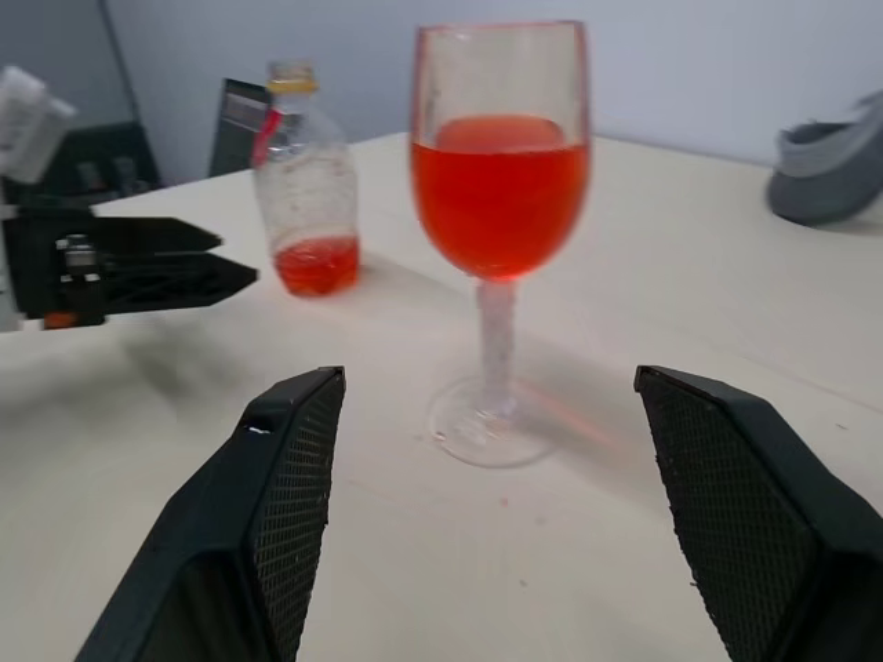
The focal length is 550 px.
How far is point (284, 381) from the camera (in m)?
0.093
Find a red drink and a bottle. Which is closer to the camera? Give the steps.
Red drink: pixel (501, 179), depth ≈ 18.1 cm
Bottle: pixel (305, 173), depth ≈ 35.6 cm
Compare the depths: 18.1 < 35.6
Answer: red drink
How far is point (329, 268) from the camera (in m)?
0.399
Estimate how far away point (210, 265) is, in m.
0.321
